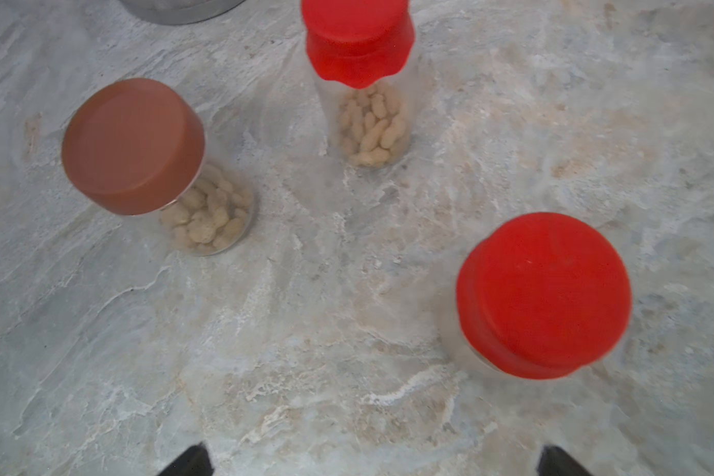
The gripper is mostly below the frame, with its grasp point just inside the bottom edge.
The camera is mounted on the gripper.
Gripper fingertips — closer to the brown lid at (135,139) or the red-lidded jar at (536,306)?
The red-lidded jar

